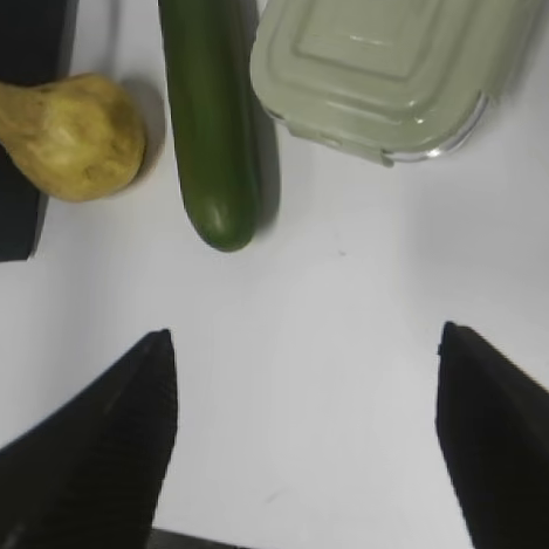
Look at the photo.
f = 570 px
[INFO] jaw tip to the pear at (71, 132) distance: 0.223 m
